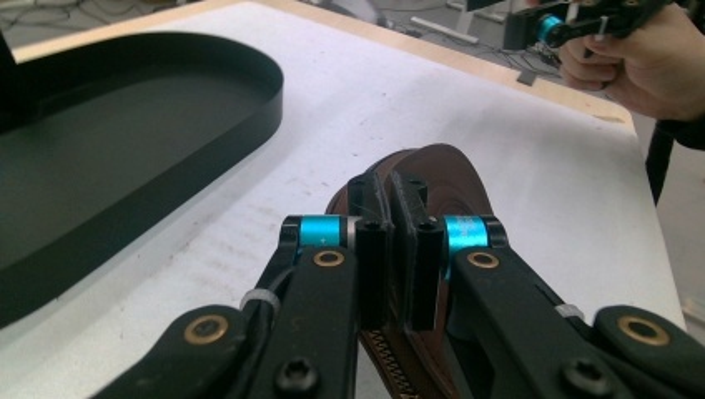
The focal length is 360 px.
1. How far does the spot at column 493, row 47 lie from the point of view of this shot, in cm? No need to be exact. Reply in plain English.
The spot at column 493, row 47 has a depth from the camera of 236 cm.
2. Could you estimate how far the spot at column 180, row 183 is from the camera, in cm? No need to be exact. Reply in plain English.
Relative to the camera, the spot at column 180, row 183 sits at a depth of 20 cm.
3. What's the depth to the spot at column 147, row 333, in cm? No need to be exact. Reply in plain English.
The camera's distance to the spot at column 147, row 333 comes out to 16 cm.
